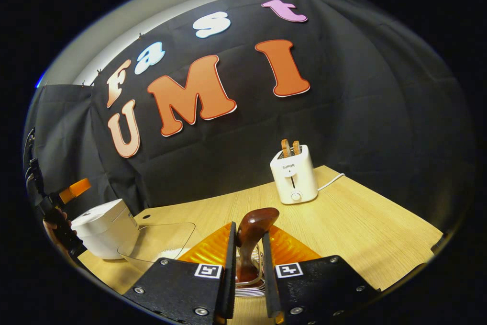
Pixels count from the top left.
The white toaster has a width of 116 millimeters.
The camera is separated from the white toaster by 399 millimeters.
